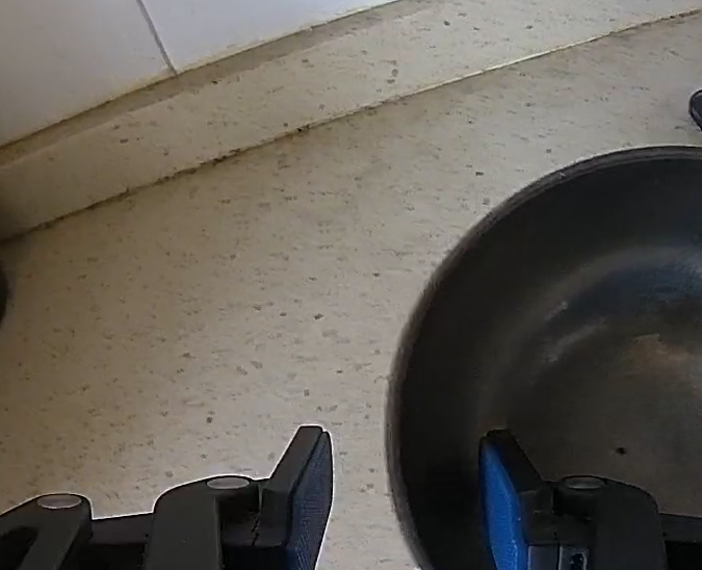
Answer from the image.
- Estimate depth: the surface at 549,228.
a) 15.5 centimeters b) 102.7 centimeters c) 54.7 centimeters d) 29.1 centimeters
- a)
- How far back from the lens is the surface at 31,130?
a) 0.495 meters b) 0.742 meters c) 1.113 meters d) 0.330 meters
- d)
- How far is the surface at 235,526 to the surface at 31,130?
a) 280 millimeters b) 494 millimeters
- a)
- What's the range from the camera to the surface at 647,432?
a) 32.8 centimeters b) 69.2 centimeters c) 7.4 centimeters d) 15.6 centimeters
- d)
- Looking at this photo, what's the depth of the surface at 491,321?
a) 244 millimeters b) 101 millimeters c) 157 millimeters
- c)
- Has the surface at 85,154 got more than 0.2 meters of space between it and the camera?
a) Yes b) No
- a)
